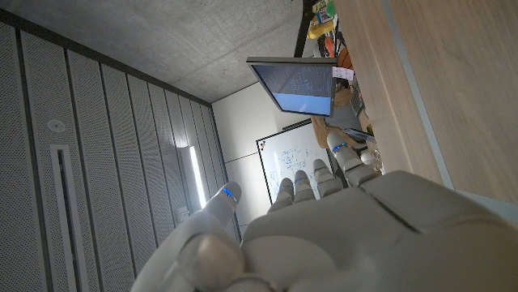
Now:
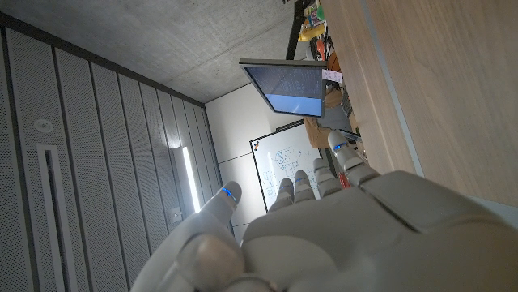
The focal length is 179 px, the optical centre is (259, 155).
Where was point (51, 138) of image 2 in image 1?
[63, 138]
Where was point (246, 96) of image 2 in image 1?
[253, 96]
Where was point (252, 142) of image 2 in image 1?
[258, 141]
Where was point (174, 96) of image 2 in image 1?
[181, 96]
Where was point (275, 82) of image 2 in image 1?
[283, 80]
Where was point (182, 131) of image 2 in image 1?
[189, 131]
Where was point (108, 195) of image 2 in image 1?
[118, 194]
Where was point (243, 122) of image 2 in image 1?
[249, 121]
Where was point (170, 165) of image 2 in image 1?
[177, 165]
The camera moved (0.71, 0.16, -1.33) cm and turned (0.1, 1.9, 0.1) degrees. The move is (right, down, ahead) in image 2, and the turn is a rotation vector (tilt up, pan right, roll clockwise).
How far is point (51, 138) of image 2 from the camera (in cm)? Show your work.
Match in image 1: (63, 138)
Lens distortion: small
Without the rotation = (63, 138) rotated by (-0.1, -1.9, -0.1) degrees = (49, 138)
Shift in x = 49 - 51 = -2 px, too small to triangulate
Estimated depth ≈ 105.8 cm
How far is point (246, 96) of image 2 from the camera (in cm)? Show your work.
Match in image 1: (253, 96)
Lens distortion: small, but non-square pixels can throw off triangulation
Estimated depth ≈ 255.5 cm
